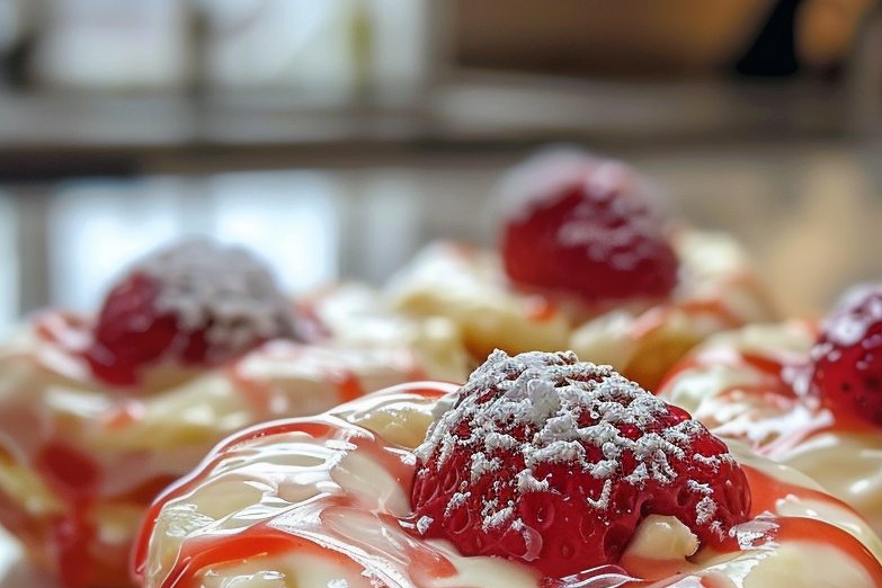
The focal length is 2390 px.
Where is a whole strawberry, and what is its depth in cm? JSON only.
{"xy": [567, 466], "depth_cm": 26.5}
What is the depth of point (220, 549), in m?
0.262
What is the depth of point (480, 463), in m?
0.268
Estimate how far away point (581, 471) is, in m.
0.265
